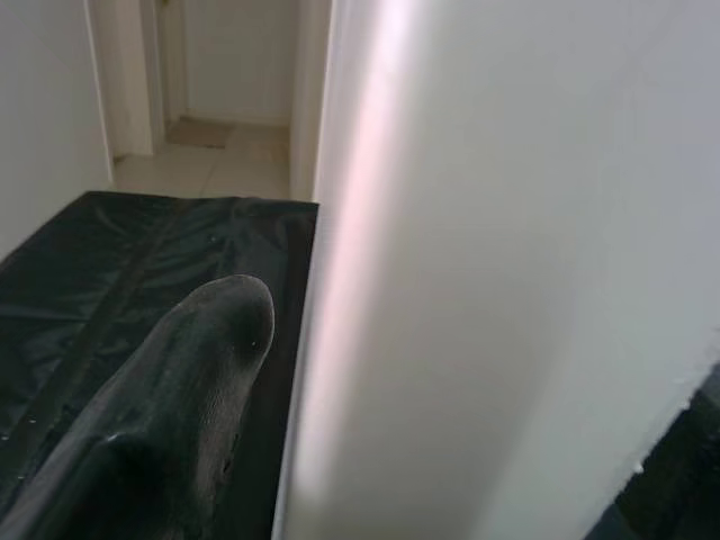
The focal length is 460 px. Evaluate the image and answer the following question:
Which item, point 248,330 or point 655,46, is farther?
point 248,330

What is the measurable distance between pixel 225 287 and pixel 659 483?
0.266ft

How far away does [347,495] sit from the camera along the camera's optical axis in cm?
6.4

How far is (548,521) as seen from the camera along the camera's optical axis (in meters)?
0.064

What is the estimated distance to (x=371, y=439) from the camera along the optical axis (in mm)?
61

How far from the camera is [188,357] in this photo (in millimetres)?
63

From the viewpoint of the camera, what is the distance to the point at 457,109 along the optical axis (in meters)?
0.045

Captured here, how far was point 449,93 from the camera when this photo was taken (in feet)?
0.145

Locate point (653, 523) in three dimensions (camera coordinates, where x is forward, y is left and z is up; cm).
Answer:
(6.2, -3.9, -3.4)

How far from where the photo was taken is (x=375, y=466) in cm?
6.2

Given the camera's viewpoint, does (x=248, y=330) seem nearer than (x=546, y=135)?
No

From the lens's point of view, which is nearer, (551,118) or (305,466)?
(551,118)

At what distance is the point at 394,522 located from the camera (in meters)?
0.066

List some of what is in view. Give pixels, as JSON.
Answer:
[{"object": "smooth white panel", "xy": [506, 258]}]

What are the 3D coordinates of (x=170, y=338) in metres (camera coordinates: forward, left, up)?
(0.065, 0.028, -0.010)

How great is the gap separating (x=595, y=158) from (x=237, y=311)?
0.203 feet

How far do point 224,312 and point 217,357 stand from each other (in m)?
0.013
